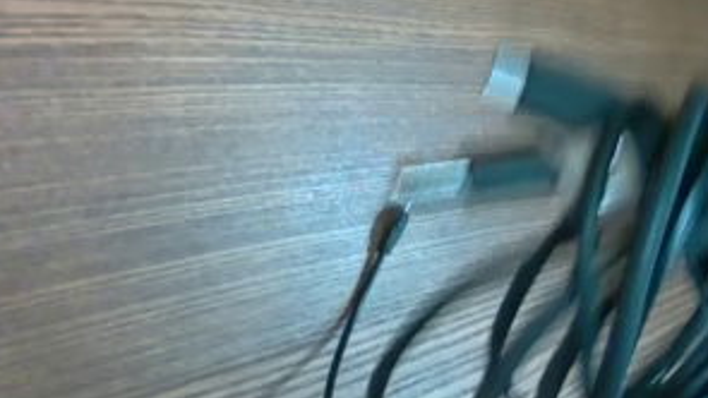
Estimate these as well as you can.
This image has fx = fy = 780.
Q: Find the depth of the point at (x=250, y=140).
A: 0.32 m
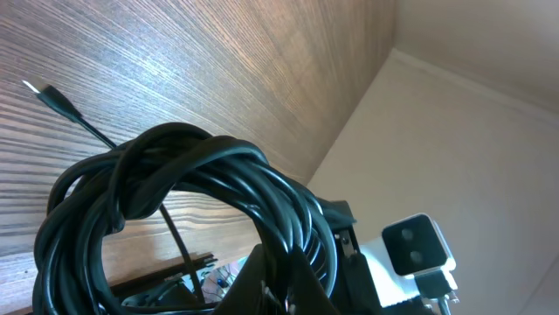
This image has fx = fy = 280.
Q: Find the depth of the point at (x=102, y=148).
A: 0.26 m
